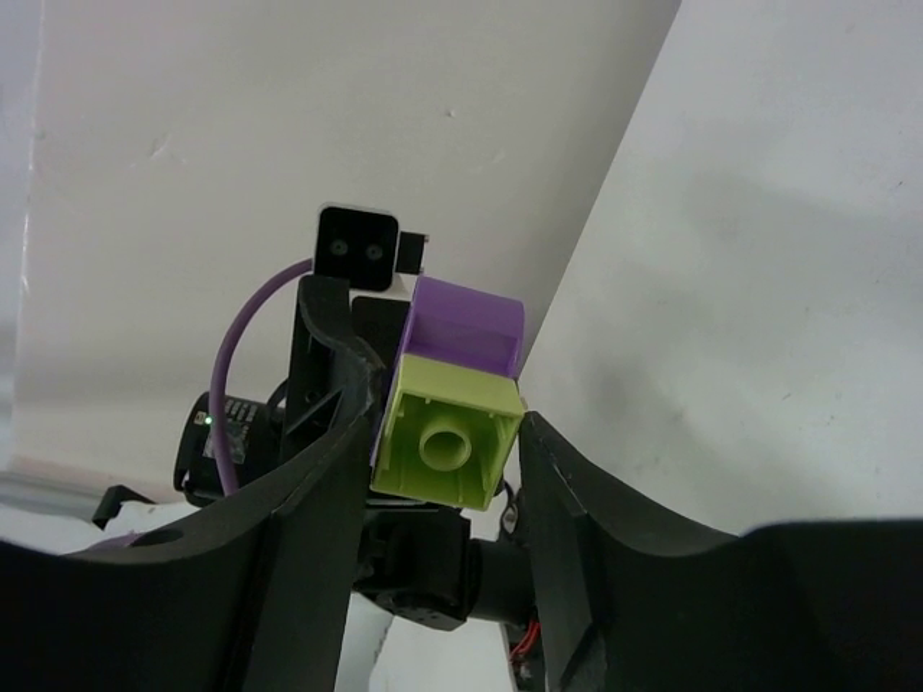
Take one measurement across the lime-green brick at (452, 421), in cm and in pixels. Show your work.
Real span: about 3.6 cm
Edge pixels: (434, 501), (465, 368)
Span in pixels = sqrt((465 - 434)^2 + (501 - 368)^2) = 137 px
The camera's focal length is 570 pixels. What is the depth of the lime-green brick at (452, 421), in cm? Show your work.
Distance = focal length * real span / span in pixels = 570 * 3.6 / 137 = 15.0 cm
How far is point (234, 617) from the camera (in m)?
0.063
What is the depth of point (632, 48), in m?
0.602
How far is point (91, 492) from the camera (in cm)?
73.2
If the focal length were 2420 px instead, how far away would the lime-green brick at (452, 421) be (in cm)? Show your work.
Distance = focal length * real span / span in pixels = 2420 * 3.6 / 137 = 63.6 cm
